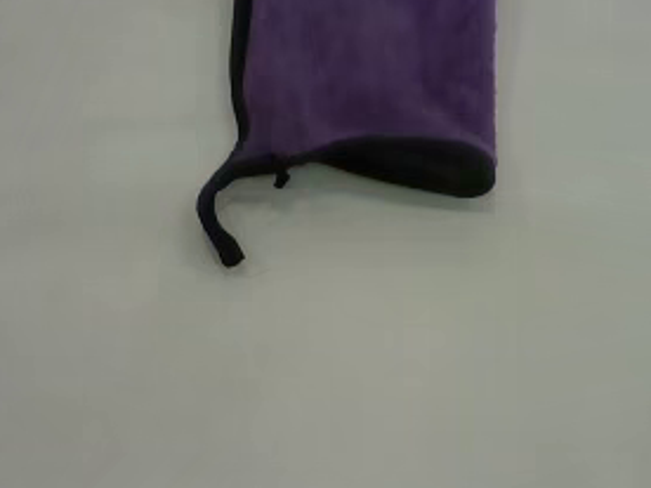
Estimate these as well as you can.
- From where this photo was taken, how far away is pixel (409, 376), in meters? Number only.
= 0.520
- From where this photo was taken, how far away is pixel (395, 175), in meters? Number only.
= 0.559
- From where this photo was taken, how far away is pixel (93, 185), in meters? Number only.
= 0.566
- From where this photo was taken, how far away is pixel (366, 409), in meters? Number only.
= 0.514
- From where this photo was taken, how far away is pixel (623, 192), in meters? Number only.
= 0.562
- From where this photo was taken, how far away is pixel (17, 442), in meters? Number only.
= 0.508
